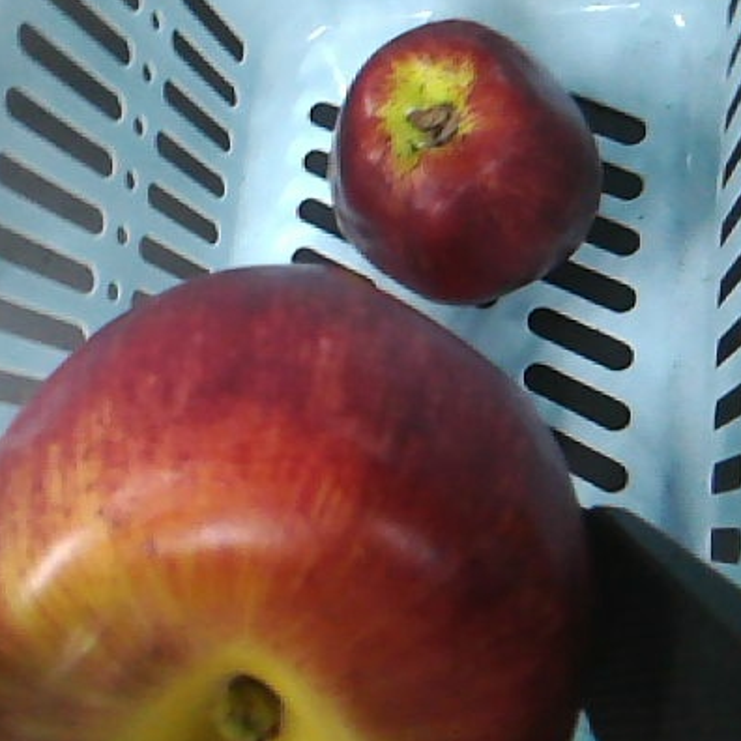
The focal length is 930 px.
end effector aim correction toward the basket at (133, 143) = left by 4.3 centimeters / up by 2.7 centimeters
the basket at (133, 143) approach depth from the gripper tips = 16.8 centimeters
